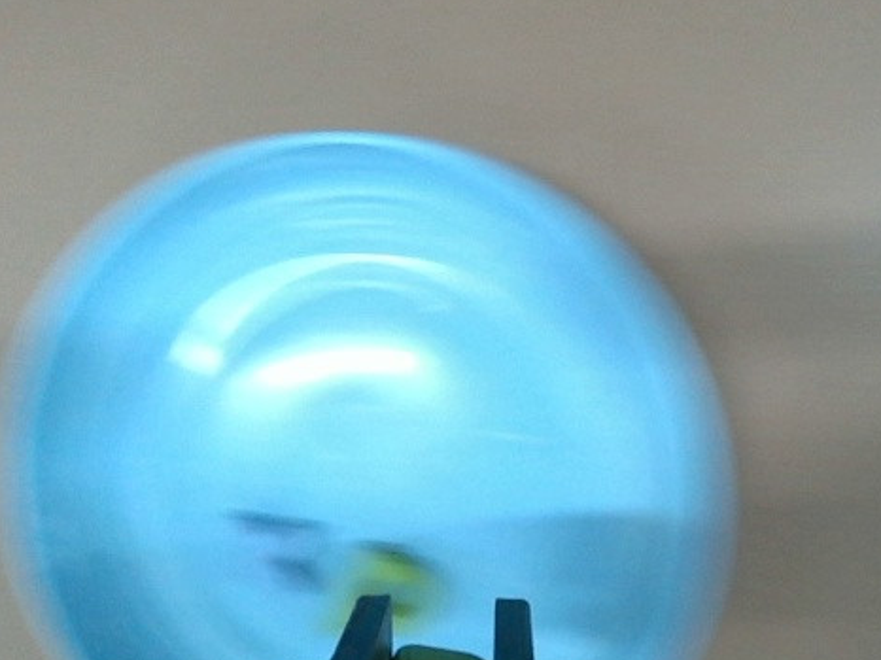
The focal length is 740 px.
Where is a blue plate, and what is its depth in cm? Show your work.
Location: (335, 367)
Endpoints: (0, 424), (720, 421)
Size in pixels = √((720 - 0)² + (424 - 421)²) = 720 px
Real size ≈ 22.8 cm
Distance = focal length · real size / size in pixels = 740 · 22.8 / 720 = 23.4 cm
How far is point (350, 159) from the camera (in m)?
0.20
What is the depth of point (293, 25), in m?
0.21
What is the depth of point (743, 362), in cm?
20.8
